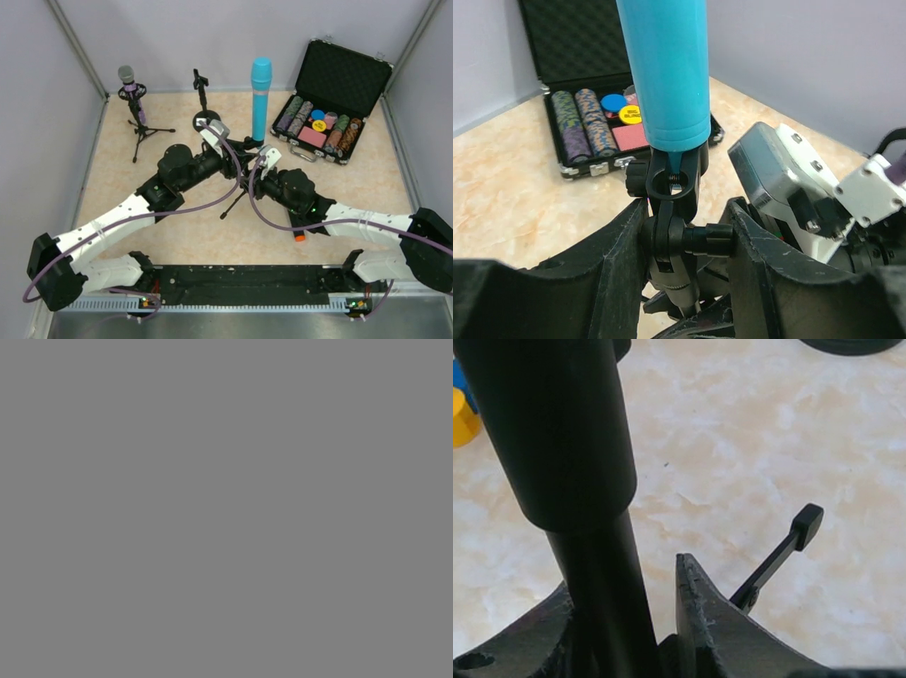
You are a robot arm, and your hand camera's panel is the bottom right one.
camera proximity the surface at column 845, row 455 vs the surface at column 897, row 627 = surface at column 897, row 627
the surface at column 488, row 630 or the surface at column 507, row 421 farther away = surface at column 488, row 630
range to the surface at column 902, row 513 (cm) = 34
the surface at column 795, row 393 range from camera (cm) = 40
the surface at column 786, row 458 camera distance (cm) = 37
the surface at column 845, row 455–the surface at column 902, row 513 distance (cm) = 6
